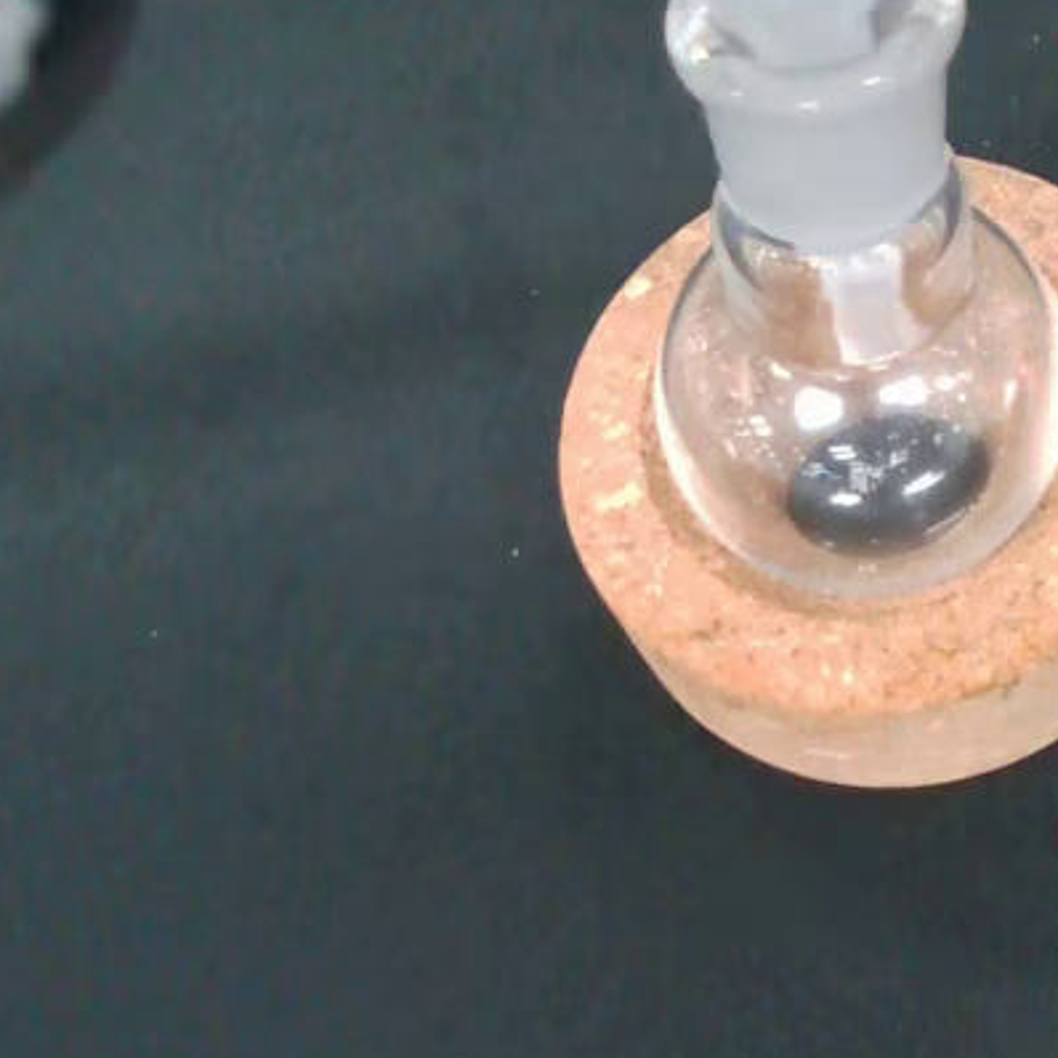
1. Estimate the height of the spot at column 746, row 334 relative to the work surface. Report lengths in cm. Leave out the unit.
5.0
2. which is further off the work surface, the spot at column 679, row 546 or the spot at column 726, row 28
spot at column 726, row 28
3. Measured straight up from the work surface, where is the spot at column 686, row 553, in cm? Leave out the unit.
3.0
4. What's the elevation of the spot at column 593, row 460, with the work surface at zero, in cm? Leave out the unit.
3.0
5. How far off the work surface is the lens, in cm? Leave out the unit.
20.0
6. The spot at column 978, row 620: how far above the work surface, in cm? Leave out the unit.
3.0
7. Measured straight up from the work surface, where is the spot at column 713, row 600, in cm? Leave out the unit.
3.0
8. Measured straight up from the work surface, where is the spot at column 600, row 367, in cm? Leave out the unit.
3.0
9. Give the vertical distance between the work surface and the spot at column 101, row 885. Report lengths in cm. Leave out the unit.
0.0
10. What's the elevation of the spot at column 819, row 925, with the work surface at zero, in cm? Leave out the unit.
0.0
